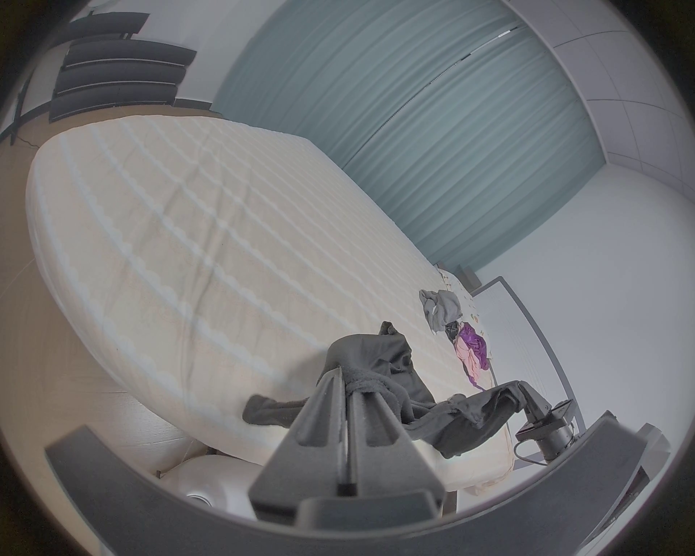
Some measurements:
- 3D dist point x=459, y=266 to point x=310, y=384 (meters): 2.035
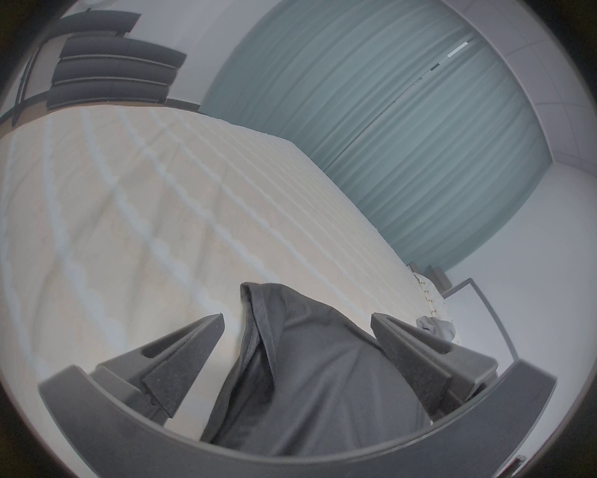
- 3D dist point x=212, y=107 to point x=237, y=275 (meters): 2.130
